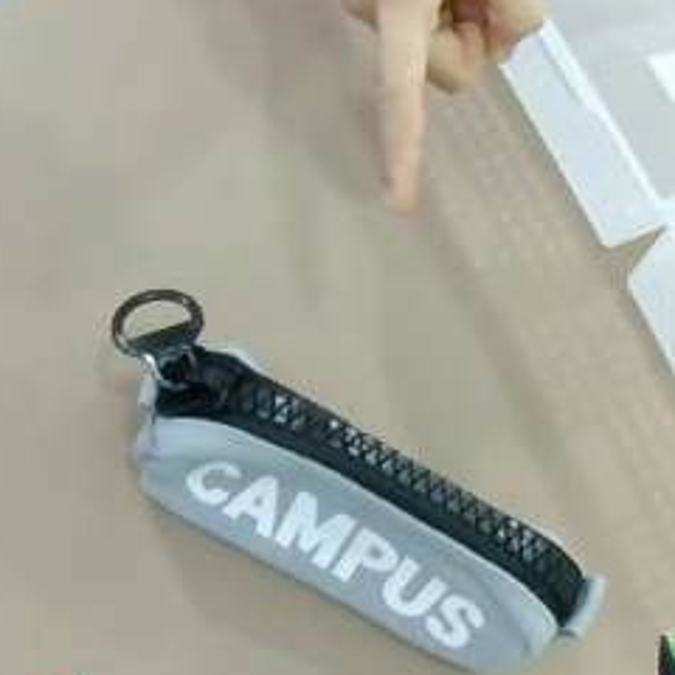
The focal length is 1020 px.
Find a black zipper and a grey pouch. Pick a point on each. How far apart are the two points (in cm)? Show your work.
Black zipper: pixel (212, 386), depth ~ 41.7 cm
Grey pouch: pixel (268, 471), depth ~ 42.5 cm
Difference across the image ~ 4.2 cm
Depth difference = 42.5 - 41.7 = 0.8 cm
Straight-line distance = sqrt(difference across the image**2 + depth difference**2) = sqrt(4.2**2 + 0.8**2) = 4.3 cm
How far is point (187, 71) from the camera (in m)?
0.560
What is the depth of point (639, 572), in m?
0.520
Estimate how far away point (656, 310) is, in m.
0.550
